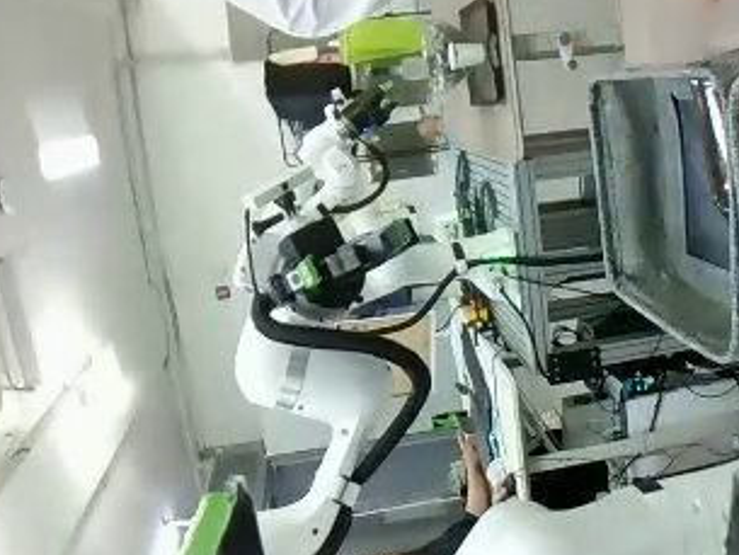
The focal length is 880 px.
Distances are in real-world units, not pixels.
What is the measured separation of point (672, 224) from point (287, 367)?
1.402ft

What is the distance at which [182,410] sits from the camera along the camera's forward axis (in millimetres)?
5475

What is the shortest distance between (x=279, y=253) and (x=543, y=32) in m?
1.96

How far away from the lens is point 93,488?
3.77 metres

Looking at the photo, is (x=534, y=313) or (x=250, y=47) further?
(x=250, y=47)

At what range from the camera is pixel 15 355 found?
10.263 ft

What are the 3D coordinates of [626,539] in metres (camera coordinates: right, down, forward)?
(0.259, 0.271, 0.846)

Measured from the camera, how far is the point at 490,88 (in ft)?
7.15

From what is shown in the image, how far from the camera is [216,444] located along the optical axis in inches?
219.99

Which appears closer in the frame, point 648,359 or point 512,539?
point 512,539

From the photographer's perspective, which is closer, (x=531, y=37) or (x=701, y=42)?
(x=701, y=42)

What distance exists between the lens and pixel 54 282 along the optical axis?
3.71 meters

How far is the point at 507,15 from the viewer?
2.06 m

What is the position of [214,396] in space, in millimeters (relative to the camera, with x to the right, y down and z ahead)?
(-1009, 761, 5574)

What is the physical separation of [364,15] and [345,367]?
431 mm

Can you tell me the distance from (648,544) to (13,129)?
10.886 ft

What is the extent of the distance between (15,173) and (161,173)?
2.06m

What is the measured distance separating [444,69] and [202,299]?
3.53 metres

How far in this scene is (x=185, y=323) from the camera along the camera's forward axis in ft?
18.20

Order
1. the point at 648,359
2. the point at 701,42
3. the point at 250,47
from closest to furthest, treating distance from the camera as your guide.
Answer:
the point at 701,42 → the point at 648,359 → the point at 250,47

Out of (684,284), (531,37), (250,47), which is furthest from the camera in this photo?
(250,47)

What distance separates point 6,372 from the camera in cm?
310.5

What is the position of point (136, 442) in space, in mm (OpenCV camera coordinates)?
(-1250, 870, 4516)
